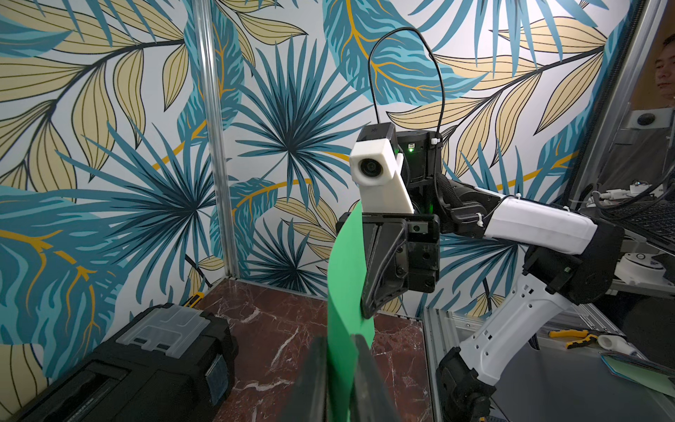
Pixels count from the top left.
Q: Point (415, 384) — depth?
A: About 56.5 cm
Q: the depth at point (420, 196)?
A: About 30.8 cm
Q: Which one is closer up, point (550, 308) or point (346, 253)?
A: Point (346, 253)
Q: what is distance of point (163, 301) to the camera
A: About 68.6 cm
